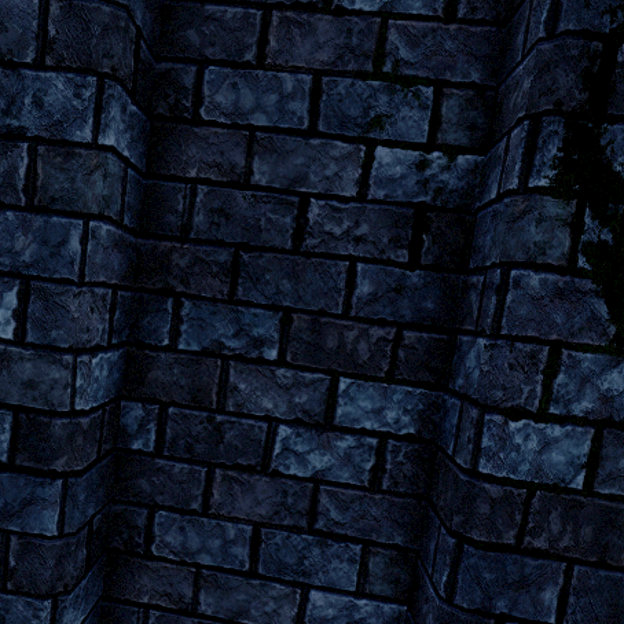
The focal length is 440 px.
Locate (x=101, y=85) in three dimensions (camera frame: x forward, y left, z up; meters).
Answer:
(1.18, 0.57, 0.60)

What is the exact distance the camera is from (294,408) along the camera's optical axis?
146cm

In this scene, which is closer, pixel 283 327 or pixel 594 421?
pixel 594 421

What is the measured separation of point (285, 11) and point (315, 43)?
0.45 ft

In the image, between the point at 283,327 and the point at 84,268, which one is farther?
the point at 283,327

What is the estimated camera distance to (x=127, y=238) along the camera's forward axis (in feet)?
4.46

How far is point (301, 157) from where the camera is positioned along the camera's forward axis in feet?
4.82

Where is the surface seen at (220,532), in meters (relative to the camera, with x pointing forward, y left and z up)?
(1.45, 0.32, -0.77)

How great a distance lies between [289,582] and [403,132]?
1542mm

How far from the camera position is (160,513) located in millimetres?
1448

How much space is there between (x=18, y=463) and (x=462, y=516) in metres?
1.26

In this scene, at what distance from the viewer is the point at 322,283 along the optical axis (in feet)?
4.82

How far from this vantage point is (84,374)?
46.8 inches

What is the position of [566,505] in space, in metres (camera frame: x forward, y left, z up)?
(1.19, -0.66, -0.51)

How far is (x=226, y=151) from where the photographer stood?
146 cm

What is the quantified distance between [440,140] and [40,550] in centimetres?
173

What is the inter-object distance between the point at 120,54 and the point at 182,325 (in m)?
0.79

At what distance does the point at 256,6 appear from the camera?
147cm

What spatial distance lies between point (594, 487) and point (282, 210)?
1.17m

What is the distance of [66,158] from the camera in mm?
1161

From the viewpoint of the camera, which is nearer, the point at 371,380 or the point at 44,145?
the point at 44,145
